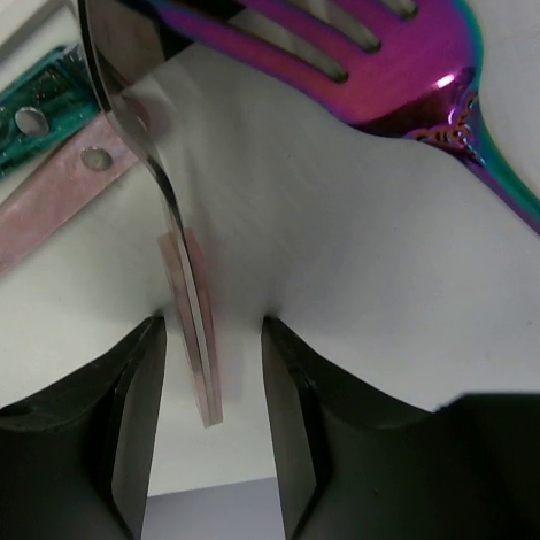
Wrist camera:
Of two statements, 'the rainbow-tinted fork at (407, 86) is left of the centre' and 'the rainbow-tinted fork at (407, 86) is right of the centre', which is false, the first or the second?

the first

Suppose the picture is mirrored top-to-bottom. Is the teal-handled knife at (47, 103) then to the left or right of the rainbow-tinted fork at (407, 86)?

left

